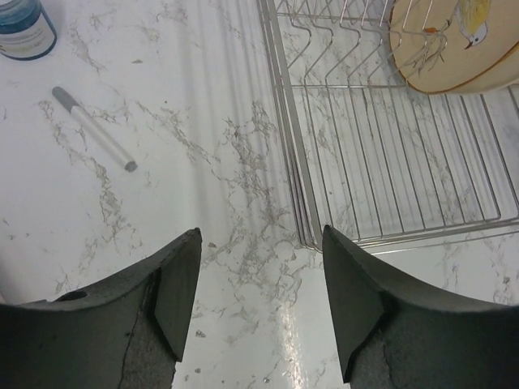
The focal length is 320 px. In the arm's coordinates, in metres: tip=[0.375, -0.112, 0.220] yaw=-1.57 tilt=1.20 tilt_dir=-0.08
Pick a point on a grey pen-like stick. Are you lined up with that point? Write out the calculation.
Grey pen-like stick: at (98, 133)
Where the gripper would land, going straight down: (223, 271)
Error right in the image ≈ -0.141 m
Error up in the image ≈ 0.143 m
Image right, in the arm's axes = (cos(yaw), sin(yaw)) = (cos(-1.57), sin(-1.57)) = (0.001, -1.000)
Image up, in the arm's axes = (-sin(yaw), cos(yaw)) = (1.000, 0.001)
Move = error right · image right + error up · image up = -0.141 · (0.001, -1.000) + 0.143 · (1.000, 0.001) = (0.143, 0.141) m
Goal = tip + move = (0.375, -0.112) + (0.143, 0.141) = (0.518, 0.029) m
Distance to move = √(0.143² + 0.141²) = 0.201 m
Lined up (within 0.02 m)? 0.201 ≥ 0.02, so no
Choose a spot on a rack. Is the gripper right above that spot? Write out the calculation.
Rack: at (392, 164)
Where the gripper would land, going straight down: (223, 271)
Error right in the image ≈ 0.219 m
Error up in the image ≈ 0.141 m
Image right, in the arm's axes = (cos(yaw), sin(yaw)) = (cos(-1.57), sin(-1.57)) = (0.001, -1.000)
Image up, in the arm's axes = (-sin(yaw), cos(yaw)) = (1.000, 0.001)
Move = error right · image right + error up · image up = 0.219 · (0.001, -1.000) + 0.141 · (1.000, 0.001) = (0.141, -0.219) m
Goal = tip + move = (0.375, -0.112) + (0.141, -0.219) = (0.516, -0.331) m
Distance to move = √(0.141² + (-0.219)²) = 0.260 m
Lined up (within 0.02 m)? 0.260 ≥ 0.02, so no
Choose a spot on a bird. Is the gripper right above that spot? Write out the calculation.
Bird: at (471, 12)
Where the gripper would land, going straight down: (223, 271)
Error right in the image ≈ 0.261 m
Error up in the image ≈ 0.279 m
Image right, in the arm's axes = (cos(yaw), sin(yaw)) = (cos(-1.57), sin(-1.57)) = (0.001, -1.000)
Image up, in the arm's axes = (-sin(yaw), cos(yaw)) = (1.000, 0.001)
Move = error right · image right + error up · image up = 0.261 · (0.001, -1.000) + 0.279 · (1.000, 0.001) = (0.279, -0.261) m
Goal = tip + move = (0.375, -0.112) + (0.279, -0.261) = (0.654, -0.373) m
Distance to move = √(0.279² + (-0.261)²) = 0.382 m
Lined up (within 0.02 m)? 0.382 ≥ 0.02, so no
